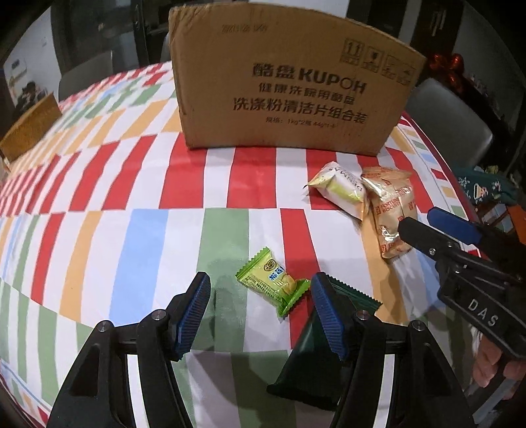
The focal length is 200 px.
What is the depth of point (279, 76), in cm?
13.4
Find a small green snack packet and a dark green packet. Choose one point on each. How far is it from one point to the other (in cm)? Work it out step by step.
Small green snack packet: pixel (274, 284), depth ≈ 12.4 cm
Dark green packet: pixel (312, 362), depth ≈ 10.4 cm
Difference across the image ≈ 5.5 cm
Depth difference = 12.4 - 10.4 = 2.0 cm
Straight-line distance = sqrt(difference across the image^2 + depth difference^2) = sqrt(5.5^2 + 2.0^2) = 5.9 cm
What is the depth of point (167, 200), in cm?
16.8
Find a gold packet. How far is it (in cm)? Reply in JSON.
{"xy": [393, 217], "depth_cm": 14.1}
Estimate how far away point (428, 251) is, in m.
0.097
